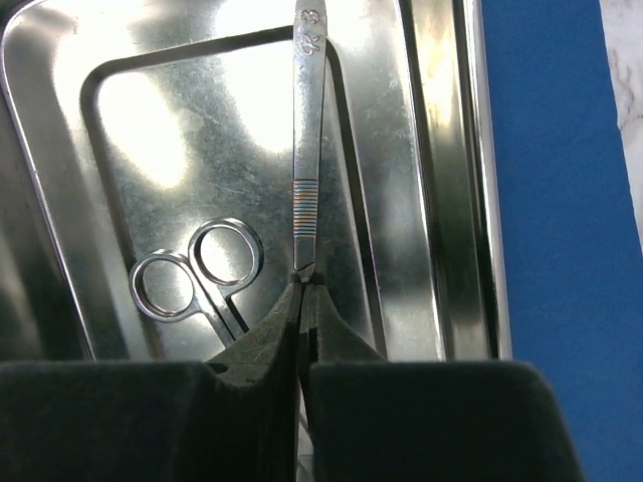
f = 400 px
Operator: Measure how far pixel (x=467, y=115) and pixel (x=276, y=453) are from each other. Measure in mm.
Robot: 91 mm
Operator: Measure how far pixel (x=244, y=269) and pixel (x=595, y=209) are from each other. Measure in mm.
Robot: 135 mm
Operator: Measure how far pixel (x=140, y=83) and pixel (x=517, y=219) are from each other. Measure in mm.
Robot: 147 mm
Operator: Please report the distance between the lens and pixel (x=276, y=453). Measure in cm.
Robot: 6.4 cm
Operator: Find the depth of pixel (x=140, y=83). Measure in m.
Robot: 0.139 m
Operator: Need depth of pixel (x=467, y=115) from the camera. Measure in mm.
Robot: 104 mm
